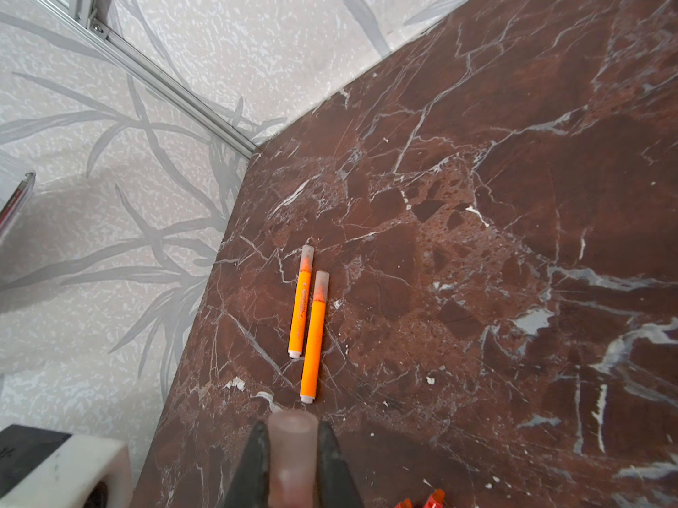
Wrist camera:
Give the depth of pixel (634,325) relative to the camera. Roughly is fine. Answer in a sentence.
The depth is 20 cm.
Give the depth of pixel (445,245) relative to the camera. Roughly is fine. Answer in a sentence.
The depth is 29 cm.
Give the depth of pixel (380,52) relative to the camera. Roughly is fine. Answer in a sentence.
The depth is 52 cm.
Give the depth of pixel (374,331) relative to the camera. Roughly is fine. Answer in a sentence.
The depth is 30 cm.
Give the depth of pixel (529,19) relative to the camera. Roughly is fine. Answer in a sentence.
The depth is 33 cm.
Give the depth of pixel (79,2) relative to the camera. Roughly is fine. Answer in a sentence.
The depth is 47 cm.
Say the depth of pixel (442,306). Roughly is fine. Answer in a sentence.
The camera is 27 cm from pixel (442,306).
